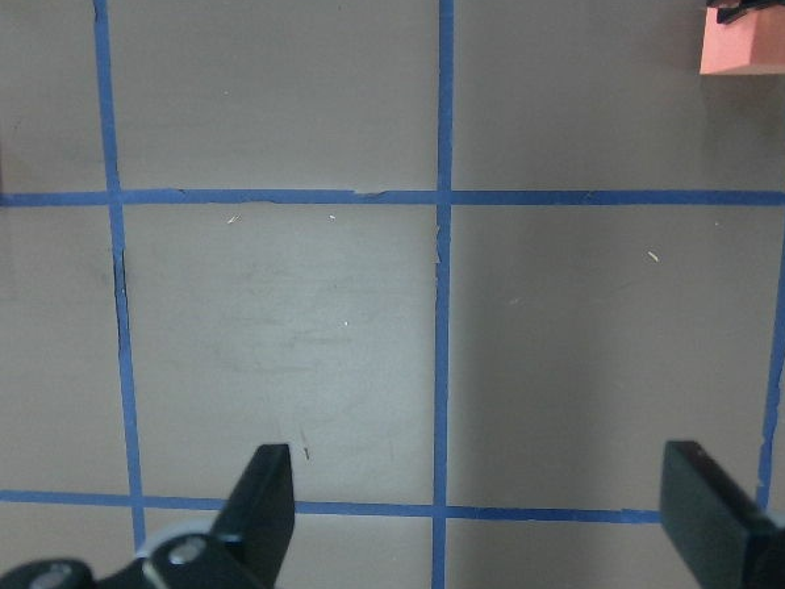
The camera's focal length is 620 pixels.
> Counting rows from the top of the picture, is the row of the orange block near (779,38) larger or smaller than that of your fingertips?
The row number is smaller for the orange block near (779,38).
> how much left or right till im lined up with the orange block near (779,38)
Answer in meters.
I'd say 0.181 m to the right.
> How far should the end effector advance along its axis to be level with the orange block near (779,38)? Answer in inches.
The orange block near (779,38) is 9.0 in ahead.
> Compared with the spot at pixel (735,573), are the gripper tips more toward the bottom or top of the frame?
The gripper tips are closer to the top edge than the spot at pixel (735,573).
